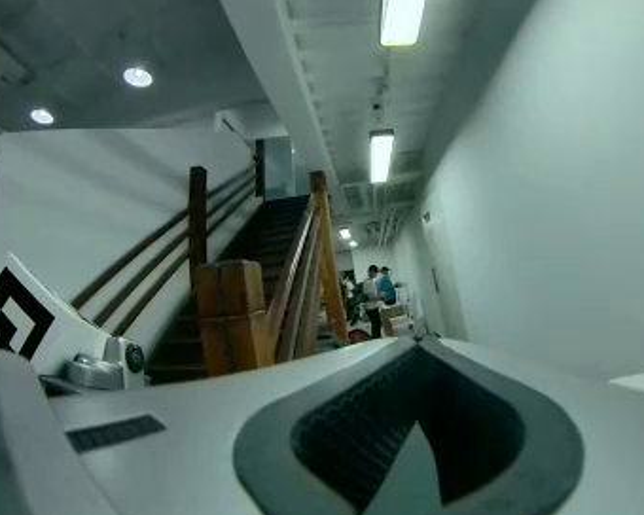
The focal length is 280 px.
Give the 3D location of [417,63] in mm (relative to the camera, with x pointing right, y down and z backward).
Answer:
(587, -1356, -1627)

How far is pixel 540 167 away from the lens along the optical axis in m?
0.978

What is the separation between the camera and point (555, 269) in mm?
1024

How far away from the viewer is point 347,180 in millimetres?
3849

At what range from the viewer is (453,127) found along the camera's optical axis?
1934mm

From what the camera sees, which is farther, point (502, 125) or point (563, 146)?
point (502, 125)

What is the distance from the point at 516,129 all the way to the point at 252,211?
4.477m

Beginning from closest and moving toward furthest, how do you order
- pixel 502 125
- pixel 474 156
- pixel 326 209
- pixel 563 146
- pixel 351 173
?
pixel 563 146 → pixel 502 125 → pixel 474 156 → pixel 326 209 → pixel 351 173

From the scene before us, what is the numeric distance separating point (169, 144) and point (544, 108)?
337.3 centimetres

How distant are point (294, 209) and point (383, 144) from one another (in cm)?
285.4

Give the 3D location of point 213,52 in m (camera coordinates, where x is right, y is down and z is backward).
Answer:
(-2.054, -3.218, -4.183)

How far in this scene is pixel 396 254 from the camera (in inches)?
222.22

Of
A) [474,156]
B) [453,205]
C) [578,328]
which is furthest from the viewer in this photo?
[453,205]

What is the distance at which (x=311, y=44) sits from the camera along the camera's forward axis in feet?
4.950

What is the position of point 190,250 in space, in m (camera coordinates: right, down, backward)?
(-1.396, -0.040, -3.158)

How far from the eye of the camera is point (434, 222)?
3.132 metres

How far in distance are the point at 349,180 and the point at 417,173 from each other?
3.153ft

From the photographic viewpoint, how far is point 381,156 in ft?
8.152

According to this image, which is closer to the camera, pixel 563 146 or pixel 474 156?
pixel 563 146

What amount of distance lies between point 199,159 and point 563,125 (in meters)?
3.823

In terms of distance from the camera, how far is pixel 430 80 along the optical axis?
181.3 cm

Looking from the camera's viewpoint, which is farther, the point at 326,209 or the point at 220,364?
the point at 326,209

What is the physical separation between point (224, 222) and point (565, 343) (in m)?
3.909
